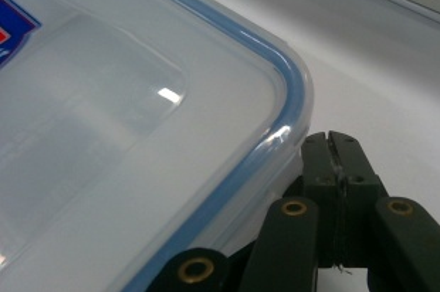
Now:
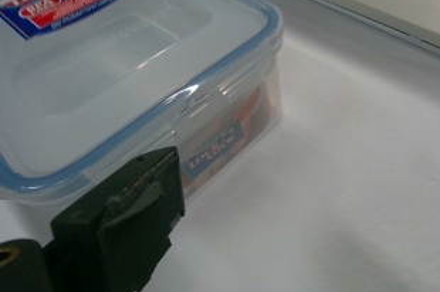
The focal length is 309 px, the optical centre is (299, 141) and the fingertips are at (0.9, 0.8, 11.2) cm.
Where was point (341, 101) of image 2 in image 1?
[385, 142]
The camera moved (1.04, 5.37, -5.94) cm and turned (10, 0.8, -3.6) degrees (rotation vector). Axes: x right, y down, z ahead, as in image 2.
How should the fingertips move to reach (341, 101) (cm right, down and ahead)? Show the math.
Same point in image 1: (385, 142)
Lens distortion: small
Corrected for the turn = (385, 142) rotated by (-10, -0.8, 3.6) degrees = (380, 202)
Disparity in y = 202 - 101 = 101 px
Pixels from centre = 202 - 141 = 61 px
Depth = (focal length * move down - pixels from centre * move ahead) / disparity = (309 * 5.37 - 61 * (-5.94)) / 101 = (1659.33 - (-362.34)) / 101 = 2021.67 / 101 = 20.0 cm
Right of the camera = (x - centre x) * depth / focal length = (341 - 299) * 20.0 / 309 = 2.7 cm
Down from the camera = (y - centre y) * depth / focal length = (101 - 141) * 20.0 / 309 = -2.6 cm
Offset = (right, down, depth) - fingertips = (2.7, -2.6, 20.0) - (0.9, 0.8, 11.2) = (1.8, -3.4, 8.8) cm
Between the fingers? no
